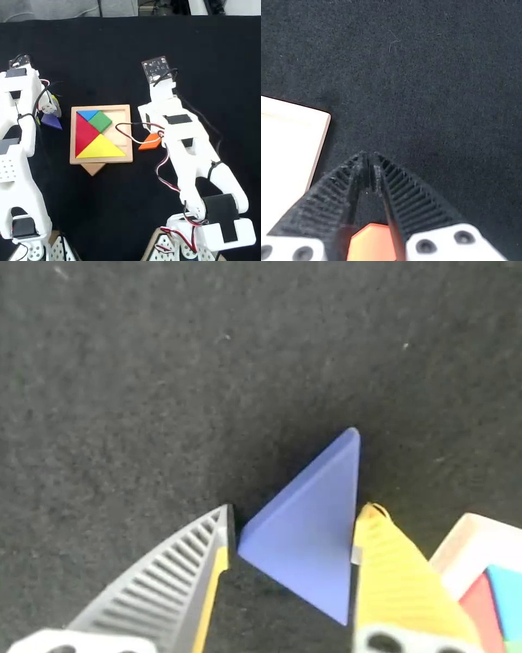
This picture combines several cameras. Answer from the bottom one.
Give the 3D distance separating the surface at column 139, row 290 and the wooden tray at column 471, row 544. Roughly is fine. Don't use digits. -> eleven centimetres
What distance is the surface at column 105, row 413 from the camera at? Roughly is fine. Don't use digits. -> nine centimetres
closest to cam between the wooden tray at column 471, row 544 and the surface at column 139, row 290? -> the surface at column 139, row 290
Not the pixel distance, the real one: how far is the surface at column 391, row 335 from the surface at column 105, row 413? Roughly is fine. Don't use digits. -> seven centimetres
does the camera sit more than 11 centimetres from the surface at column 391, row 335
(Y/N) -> N
